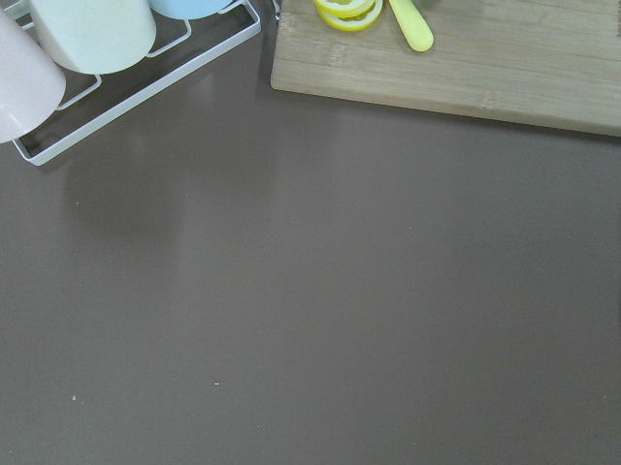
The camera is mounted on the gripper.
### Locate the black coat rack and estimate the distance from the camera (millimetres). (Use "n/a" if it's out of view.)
n/a

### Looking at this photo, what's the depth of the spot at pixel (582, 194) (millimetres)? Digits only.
394

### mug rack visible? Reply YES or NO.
YES

